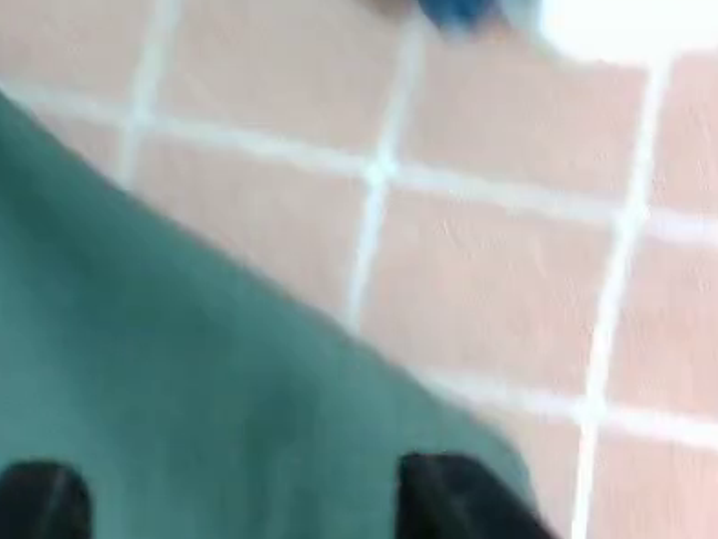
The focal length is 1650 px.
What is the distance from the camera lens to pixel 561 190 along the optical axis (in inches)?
12.29

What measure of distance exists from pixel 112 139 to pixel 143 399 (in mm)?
47

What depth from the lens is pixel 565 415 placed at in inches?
12.12

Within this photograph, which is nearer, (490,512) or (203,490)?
(490,512)

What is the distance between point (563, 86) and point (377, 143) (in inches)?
1.47

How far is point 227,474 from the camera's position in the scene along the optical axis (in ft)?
0.95

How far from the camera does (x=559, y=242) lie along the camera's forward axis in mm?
311

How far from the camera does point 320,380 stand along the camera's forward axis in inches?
11.39

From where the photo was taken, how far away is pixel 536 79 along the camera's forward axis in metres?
0.31

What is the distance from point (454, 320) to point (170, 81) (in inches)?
2.66

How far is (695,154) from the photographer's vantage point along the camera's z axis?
318 mm

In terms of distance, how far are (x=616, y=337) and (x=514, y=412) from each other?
0.94 inches

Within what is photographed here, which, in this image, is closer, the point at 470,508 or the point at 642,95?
the point at 470,508

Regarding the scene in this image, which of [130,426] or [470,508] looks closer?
[470,508]

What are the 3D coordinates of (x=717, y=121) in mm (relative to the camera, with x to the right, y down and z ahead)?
(67, -28, 319)

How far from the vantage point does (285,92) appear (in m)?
0.30

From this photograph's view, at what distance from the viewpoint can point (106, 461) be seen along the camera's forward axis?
11.38 inches

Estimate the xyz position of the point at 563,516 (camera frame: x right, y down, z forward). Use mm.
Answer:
(36, 44, 306)

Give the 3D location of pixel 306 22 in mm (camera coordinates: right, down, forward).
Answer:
(-10, -46, 307)

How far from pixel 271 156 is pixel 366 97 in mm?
21
